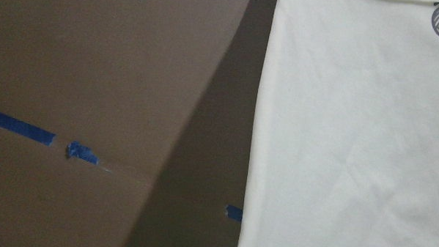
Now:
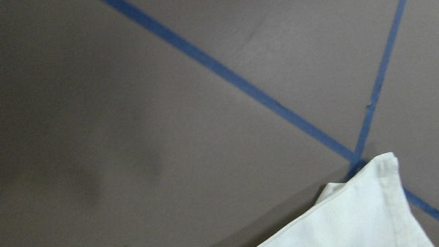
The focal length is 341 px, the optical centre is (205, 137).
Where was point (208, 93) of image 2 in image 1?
out of view
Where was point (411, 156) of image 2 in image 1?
out of view
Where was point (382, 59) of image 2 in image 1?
out of view
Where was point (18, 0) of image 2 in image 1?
out of view
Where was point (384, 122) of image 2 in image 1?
out of view
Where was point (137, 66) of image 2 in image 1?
out of view
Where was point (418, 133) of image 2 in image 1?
out of view
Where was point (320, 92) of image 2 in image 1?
out of view
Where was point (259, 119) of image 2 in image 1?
out of view
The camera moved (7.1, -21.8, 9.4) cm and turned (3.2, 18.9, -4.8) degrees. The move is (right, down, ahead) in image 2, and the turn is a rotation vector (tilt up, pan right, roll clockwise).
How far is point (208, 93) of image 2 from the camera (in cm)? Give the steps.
Same point in image 1: out of view, so can't triangulate
Depth by eye ≈ 25.4 cm
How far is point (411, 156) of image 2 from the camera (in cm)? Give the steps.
Same point in image 1: out of view, so can't triangulate
Depth by eye ≈ 34.8 cm
